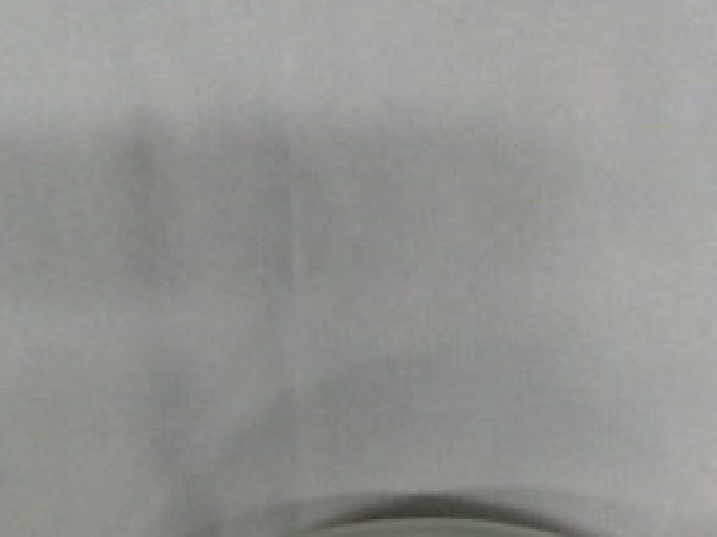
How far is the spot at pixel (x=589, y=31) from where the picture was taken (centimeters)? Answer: Approximately 18.4 cm.
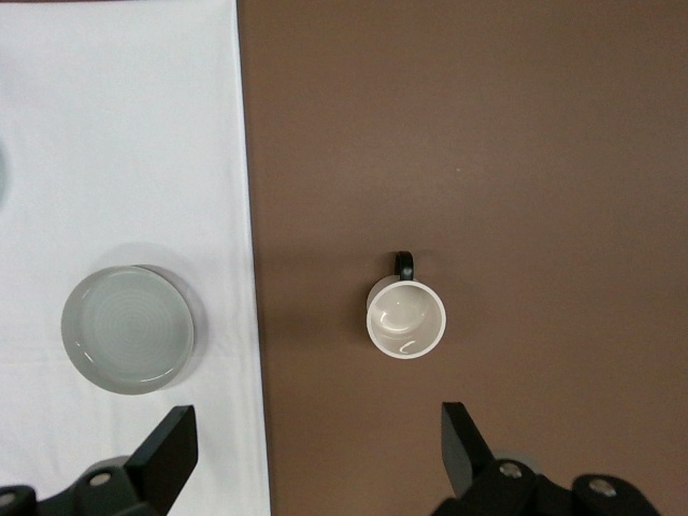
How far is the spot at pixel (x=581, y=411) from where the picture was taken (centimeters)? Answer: Approximately 58.9 cm.
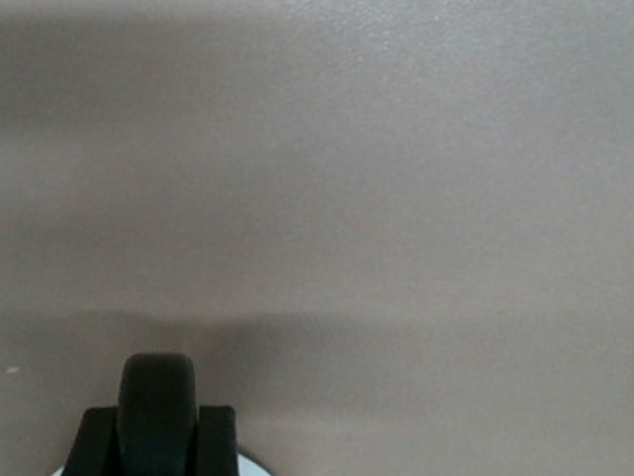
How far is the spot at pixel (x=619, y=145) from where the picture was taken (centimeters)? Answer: Approximately 20.8 cm.
